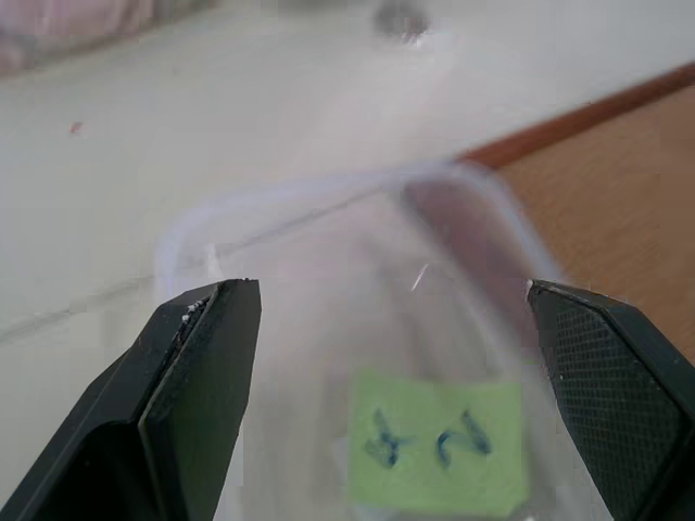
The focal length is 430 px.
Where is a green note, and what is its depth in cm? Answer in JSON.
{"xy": [483, 482], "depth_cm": 17.1}
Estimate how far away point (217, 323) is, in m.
0.073
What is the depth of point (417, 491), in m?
0.169
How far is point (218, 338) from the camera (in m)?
0.073
